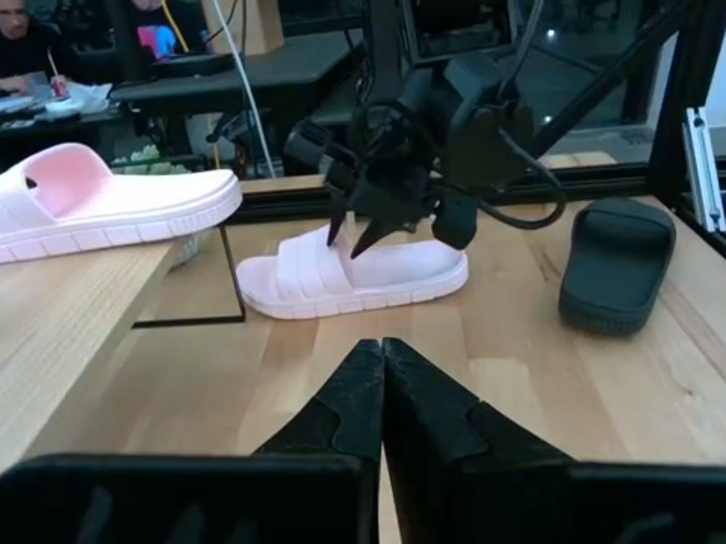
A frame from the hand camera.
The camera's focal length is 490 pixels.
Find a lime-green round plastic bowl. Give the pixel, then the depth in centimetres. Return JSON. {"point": null, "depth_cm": null}
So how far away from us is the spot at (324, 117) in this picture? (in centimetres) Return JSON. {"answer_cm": 91.8}
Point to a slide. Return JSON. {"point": [422, 271]}
